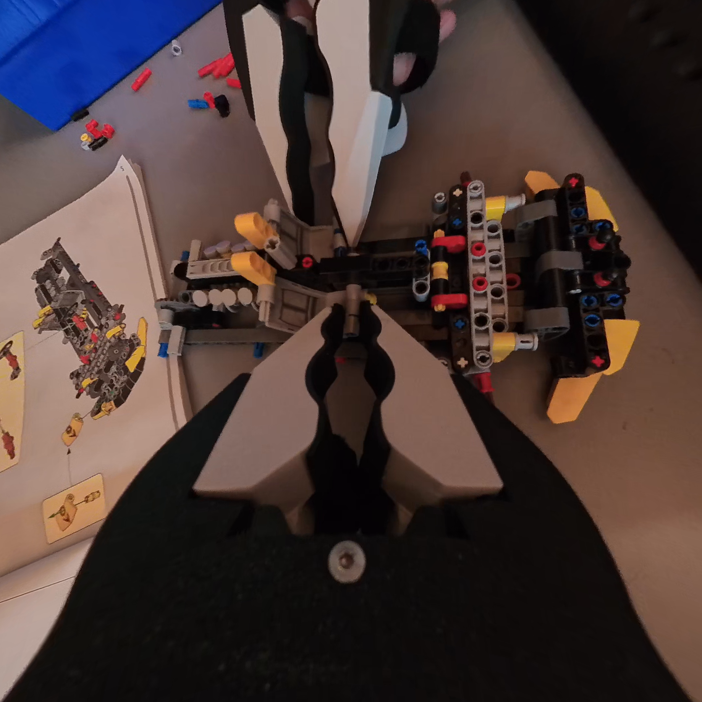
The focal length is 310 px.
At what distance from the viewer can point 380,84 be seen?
11.7 cm

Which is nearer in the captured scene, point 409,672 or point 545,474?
point 409,672

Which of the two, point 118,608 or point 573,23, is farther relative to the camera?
point 573,23

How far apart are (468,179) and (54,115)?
37.2 centimetres

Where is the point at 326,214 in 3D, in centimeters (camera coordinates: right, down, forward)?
(-1.5, -8.4, 18.7)

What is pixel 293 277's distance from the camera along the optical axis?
14.0 cm

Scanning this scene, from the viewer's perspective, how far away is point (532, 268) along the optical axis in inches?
5.42

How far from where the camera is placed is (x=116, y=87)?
11.09 inches

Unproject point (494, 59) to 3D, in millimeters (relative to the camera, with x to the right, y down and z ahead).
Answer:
(88, -180, 187)

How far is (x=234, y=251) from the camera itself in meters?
0.14

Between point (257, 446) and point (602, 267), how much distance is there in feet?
0.47

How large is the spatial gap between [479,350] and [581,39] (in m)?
0.18

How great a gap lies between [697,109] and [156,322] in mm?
294

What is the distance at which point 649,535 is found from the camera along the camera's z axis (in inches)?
4.55

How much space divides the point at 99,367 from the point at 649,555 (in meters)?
0.29

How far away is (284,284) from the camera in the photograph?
0.459 feet

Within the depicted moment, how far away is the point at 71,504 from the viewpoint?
0.577 ft

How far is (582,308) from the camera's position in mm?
117

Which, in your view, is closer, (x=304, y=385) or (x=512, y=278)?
(x=304, y=385)

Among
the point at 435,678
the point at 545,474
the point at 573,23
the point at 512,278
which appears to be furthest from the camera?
the point at 573,23

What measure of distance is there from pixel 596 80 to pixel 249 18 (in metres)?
0.17

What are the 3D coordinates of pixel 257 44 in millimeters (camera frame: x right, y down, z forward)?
(-43, -141, 139)

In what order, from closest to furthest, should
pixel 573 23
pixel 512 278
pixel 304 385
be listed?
pixel 304 385 → pixel 512 278 → pixel 573 23
